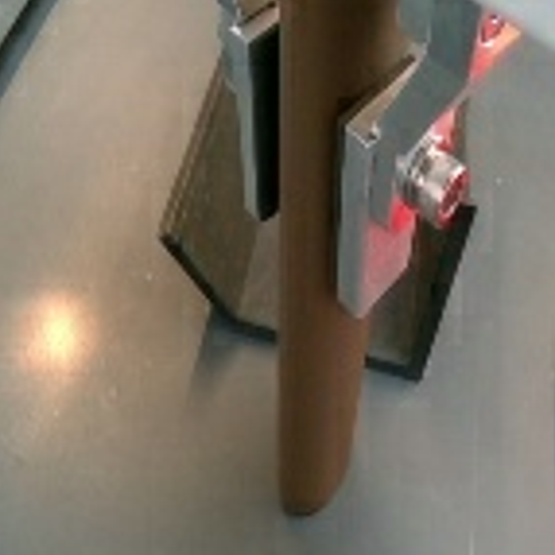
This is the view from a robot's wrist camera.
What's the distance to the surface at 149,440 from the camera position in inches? 8.8 in
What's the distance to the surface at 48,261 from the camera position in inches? 10.4 in
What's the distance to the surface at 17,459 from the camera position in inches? 8.6 in
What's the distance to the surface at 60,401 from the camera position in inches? 9.1 in
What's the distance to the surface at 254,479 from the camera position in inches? 8.6 in
